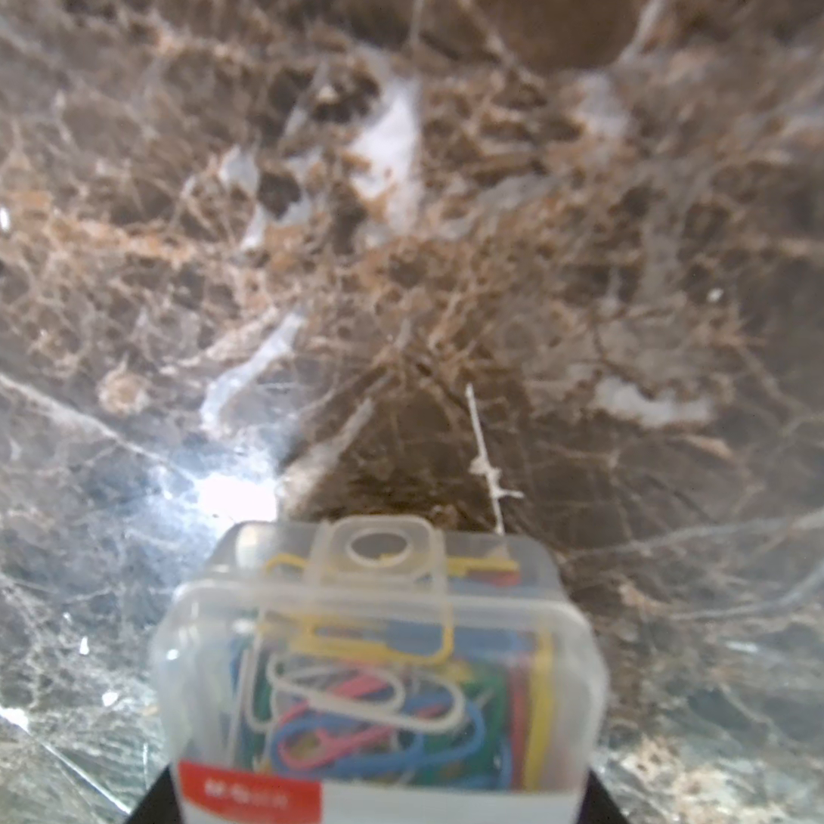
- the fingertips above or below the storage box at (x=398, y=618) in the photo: below
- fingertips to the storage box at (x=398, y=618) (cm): 5.3
